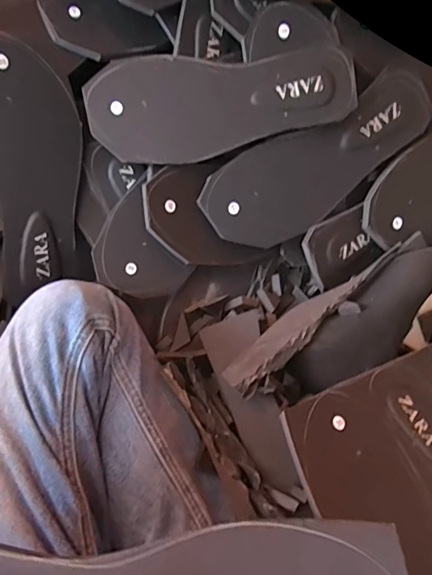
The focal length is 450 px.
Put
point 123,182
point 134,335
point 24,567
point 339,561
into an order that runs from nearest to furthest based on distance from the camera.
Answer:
1. point 339,561
2. point 24,567
3. point 134,335
4. point 123,182

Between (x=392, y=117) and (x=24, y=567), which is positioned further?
(x=392, y=117)

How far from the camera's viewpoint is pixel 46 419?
35.6 cm

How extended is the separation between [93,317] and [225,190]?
0.590 feet

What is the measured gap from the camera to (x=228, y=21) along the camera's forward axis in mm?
436

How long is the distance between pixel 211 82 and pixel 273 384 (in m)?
0.295

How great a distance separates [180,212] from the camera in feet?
1.465

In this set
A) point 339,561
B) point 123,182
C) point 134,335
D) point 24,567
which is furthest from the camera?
point 123,182

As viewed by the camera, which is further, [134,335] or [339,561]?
[134,335]

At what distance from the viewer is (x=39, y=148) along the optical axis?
0.433 metres

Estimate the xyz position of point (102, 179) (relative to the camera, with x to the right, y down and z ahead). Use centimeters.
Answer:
(-11.8, -11.1, 46.3)

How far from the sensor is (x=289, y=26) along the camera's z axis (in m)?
0.435

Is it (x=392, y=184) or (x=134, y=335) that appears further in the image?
(x=392, y=184)

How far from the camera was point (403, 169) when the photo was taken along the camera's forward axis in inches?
18.79

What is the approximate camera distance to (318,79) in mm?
434

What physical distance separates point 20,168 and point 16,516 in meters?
0.305

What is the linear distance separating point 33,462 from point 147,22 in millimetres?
427

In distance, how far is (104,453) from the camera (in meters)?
0.380

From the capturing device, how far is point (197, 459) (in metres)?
0.430

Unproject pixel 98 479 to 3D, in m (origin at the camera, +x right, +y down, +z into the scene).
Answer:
(-0.098, 0.160, 0.374)

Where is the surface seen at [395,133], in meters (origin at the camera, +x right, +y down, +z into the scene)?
(0.186, -0.160, 0.465)

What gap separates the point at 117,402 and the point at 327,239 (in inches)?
10.37

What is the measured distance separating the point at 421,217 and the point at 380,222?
50 mm
